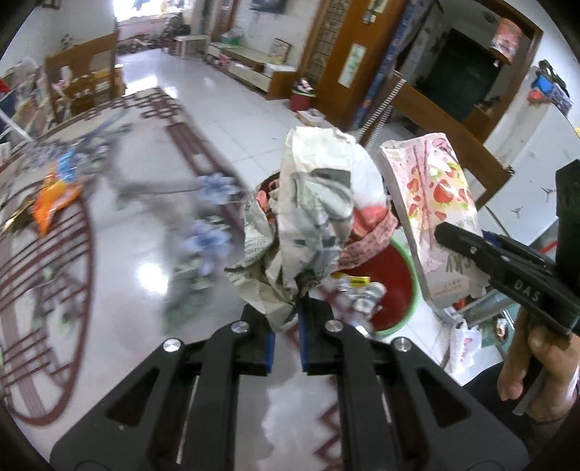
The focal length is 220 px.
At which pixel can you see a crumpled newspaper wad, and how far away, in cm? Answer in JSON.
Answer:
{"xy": [312, 217], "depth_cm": 7.4}

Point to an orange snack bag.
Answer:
[54, 196]

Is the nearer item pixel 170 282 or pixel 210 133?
pixel 170 282

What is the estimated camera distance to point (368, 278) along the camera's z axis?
1.719 feet

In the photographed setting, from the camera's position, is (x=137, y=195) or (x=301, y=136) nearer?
(x=301, y=136)

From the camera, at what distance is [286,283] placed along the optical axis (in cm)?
8.0

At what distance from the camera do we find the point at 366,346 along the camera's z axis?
64 millimetres

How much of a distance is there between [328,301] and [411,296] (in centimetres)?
24.9

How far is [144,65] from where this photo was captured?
8.239ft

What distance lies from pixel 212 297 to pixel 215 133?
5.661 ft

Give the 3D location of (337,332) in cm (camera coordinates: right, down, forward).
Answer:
(1.8, 3.8, 7.4)

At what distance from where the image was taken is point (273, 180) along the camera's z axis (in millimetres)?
111

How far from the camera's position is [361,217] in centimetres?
8.6

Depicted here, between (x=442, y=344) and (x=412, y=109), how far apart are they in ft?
4.449

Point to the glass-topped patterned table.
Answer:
(109, 290)

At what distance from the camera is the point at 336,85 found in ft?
6.325

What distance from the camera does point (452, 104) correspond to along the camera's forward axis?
2450 mm

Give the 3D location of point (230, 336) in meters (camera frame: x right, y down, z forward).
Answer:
(-0.021, 0.040, 0.073)

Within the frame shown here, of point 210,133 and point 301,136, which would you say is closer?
point 301,136

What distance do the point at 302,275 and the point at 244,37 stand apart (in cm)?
379.3
